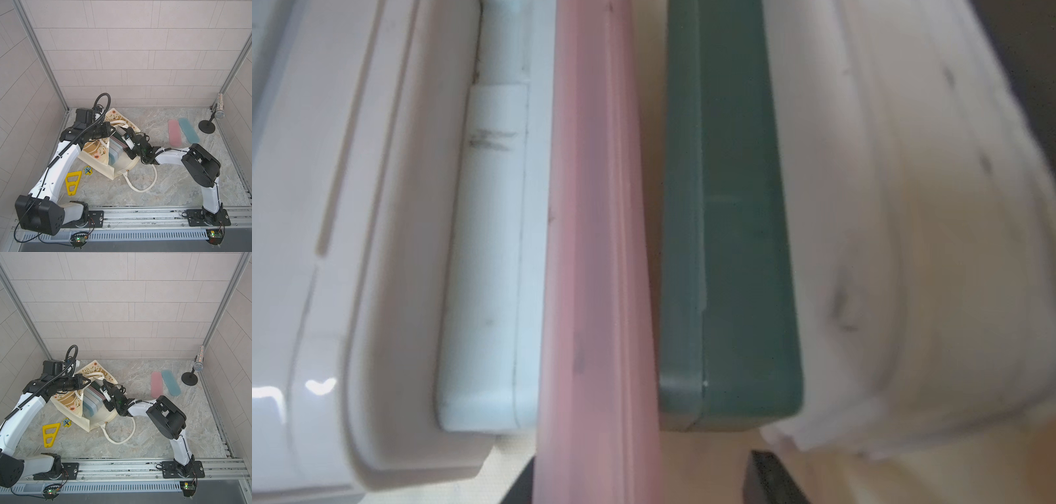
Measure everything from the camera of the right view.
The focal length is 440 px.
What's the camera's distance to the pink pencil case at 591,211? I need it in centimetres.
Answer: 8.6cm.
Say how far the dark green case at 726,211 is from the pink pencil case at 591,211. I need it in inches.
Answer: 1.2in.
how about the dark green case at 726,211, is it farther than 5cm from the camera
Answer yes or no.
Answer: Yes.
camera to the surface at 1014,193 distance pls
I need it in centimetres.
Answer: 6.9cm.
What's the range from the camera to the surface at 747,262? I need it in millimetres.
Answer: 96mm.
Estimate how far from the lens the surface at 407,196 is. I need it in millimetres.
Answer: 83mm.
